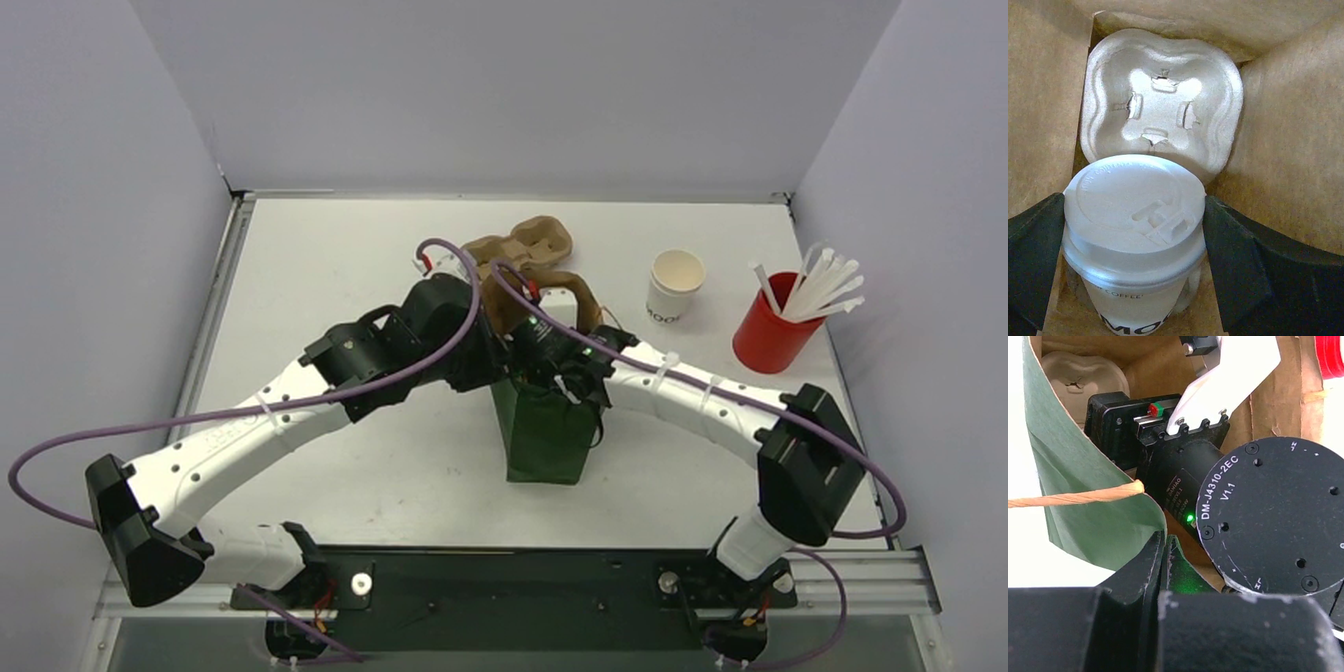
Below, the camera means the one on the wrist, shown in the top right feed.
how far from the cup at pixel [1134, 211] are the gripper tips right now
1.4 centimetres.
